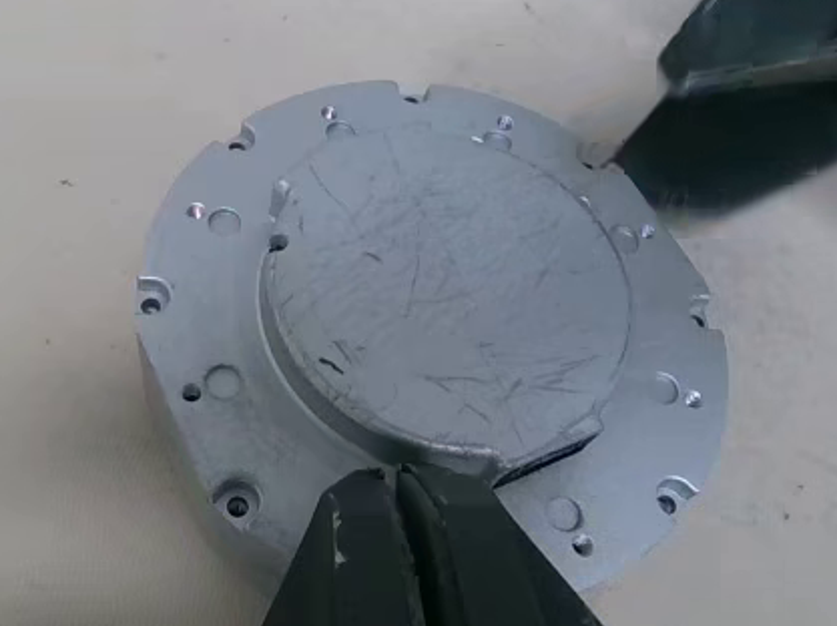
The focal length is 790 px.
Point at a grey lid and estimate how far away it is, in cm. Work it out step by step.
Position in the image: (434, 301)
Edge pixels: (136, 321), (724, 344)
Span in the image = sqrt((724 - 136)^2 + (344 - 321)^2) = 588 px
Physical span: about 9.1 cm
Distance from the camera = focal length * physical span / span in the image = 790 * 9.1 / 588 = 12.2 cm
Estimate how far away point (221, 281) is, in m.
0.12
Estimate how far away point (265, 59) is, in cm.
17.0
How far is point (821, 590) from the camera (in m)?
0.14
